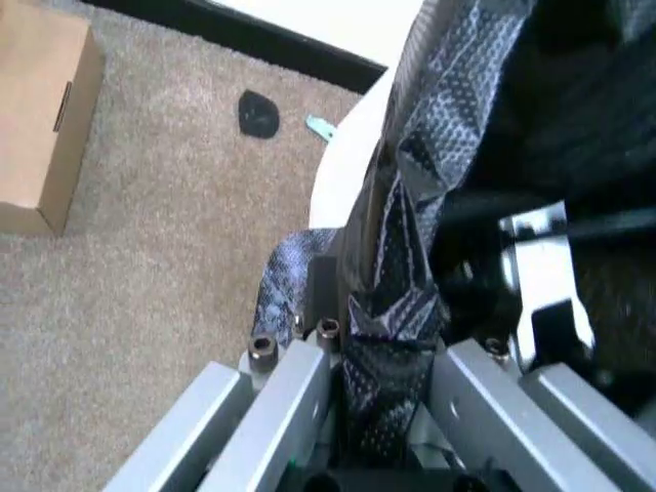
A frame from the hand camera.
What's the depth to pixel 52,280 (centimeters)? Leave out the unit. 35.0
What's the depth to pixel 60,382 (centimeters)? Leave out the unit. 32.8
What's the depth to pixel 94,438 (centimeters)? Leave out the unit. 32.5
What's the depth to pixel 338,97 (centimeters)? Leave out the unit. 55.3
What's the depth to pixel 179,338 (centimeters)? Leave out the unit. 37.5
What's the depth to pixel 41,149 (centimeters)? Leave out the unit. 32.9
